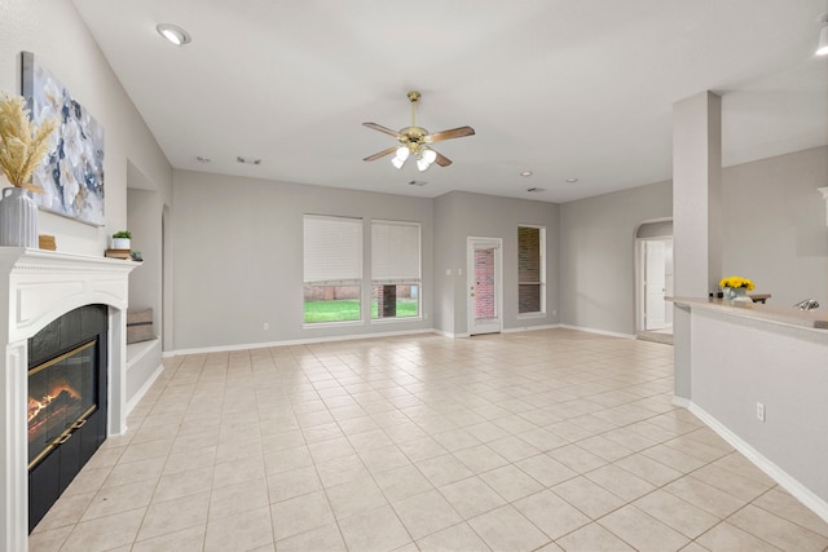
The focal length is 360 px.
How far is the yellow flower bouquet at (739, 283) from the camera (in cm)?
296.1
